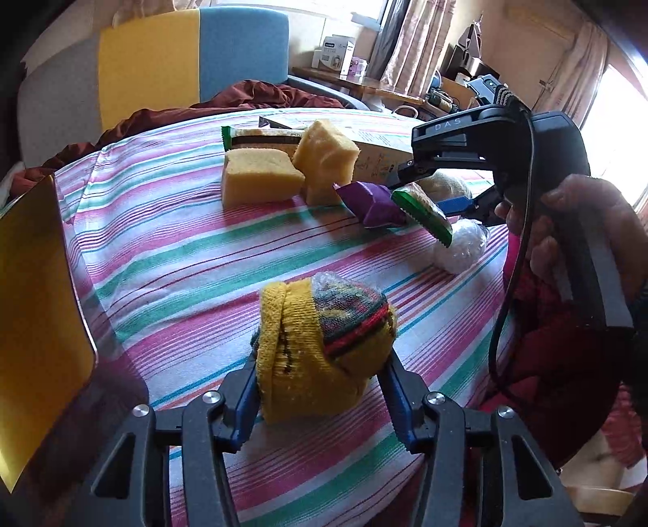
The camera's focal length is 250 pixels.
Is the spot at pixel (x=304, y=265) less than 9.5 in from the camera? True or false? true
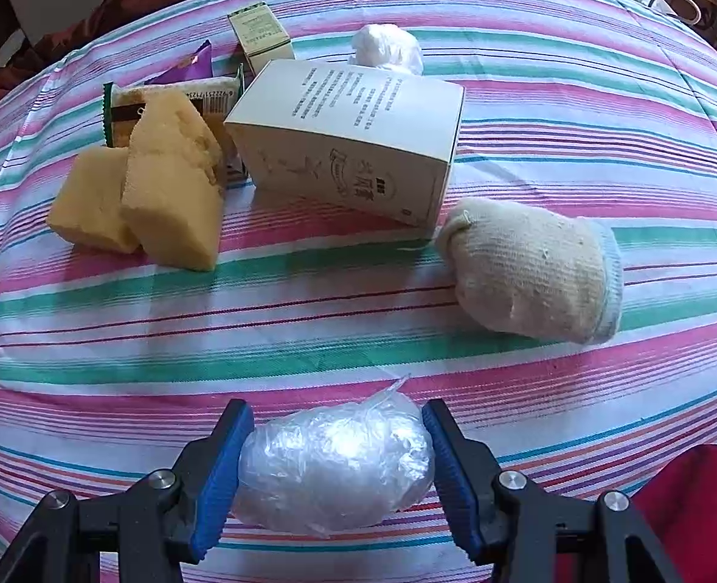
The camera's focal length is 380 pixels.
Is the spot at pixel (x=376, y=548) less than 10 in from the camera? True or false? true
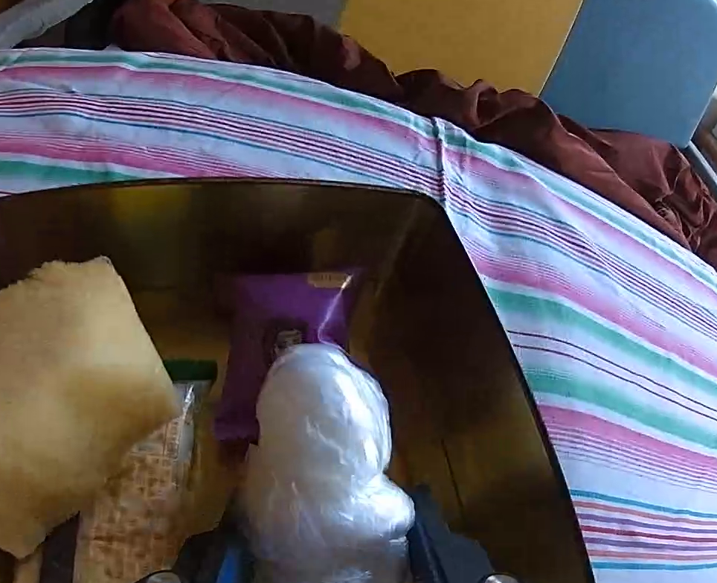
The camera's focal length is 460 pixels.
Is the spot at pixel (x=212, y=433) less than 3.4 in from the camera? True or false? false
